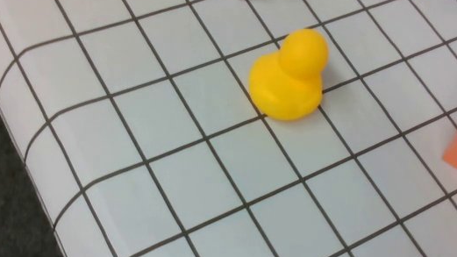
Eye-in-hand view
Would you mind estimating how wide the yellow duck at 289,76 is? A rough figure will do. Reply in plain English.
The estimated width of the yellow duck at 289,76 is 53 mm.
